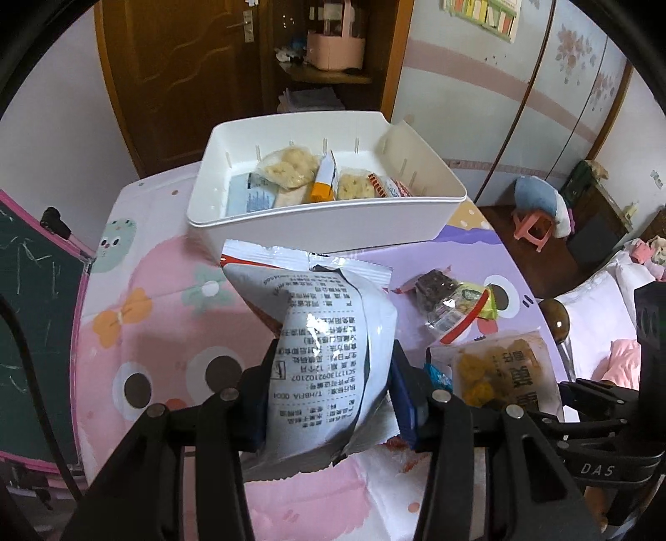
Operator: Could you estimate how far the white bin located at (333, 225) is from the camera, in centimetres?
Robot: 25.7 cm
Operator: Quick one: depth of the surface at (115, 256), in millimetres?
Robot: 288 mm
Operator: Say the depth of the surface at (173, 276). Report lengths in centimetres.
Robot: 27.9 cm
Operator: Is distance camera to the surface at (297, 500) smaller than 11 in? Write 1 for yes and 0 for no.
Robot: 1
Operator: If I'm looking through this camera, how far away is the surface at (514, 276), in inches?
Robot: 12.3 in
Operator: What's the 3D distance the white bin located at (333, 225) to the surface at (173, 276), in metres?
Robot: 0.209 m
